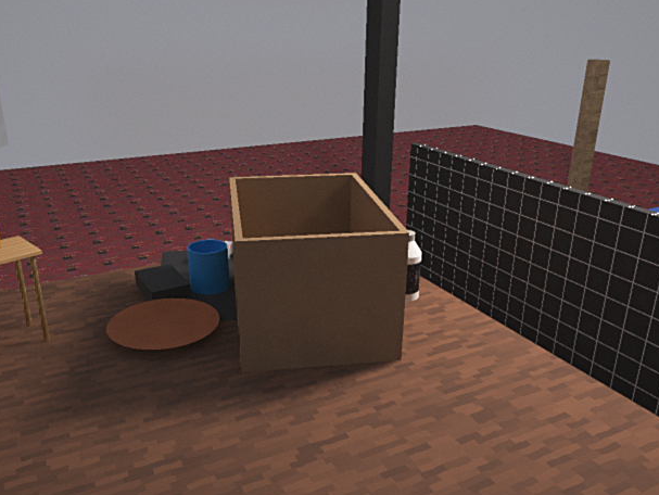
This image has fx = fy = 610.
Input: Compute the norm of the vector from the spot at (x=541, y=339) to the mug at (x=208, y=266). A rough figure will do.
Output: That's roughly 0.72 m.
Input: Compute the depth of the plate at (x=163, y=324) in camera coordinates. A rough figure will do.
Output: It's about 1.09 m away.
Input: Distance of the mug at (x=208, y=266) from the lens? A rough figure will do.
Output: The depth is 1.20 m.
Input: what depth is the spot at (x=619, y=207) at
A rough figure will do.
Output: Estimated at 1.11 m.
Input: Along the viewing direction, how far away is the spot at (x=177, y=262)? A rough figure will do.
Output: The camera is 1.38 m from the spot at (x=177, y=262).
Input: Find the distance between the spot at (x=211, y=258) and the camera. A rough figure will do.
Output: Maybe 1.20 m.
